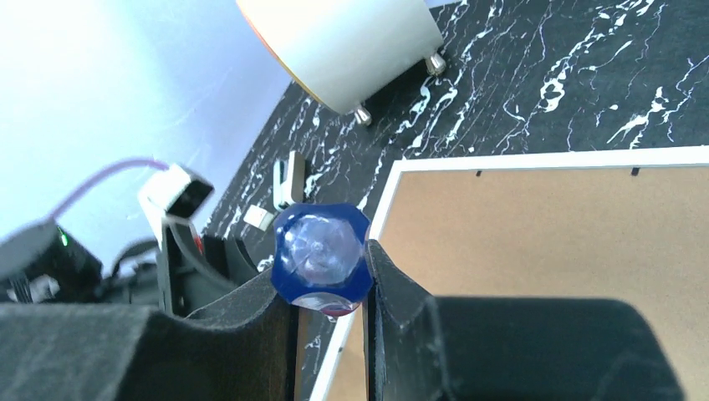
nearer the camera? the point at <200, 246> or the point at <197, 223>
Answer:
the point at <200, 246>
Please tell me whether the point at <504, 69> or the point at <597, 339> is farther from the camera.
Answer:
the point at <504, 69>
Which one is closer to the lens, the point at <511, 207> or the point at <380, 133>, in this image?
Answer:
the point at <511, 207>
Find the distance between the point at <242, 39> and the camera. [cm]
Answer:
74.2 cm
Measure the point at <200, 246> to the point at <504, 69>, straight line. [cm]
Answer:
39.2 cm
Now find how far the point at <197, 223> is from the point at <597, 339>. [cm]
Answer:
79.3 cm
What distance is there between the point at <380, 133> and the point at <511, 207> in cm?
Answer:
24.1 cm
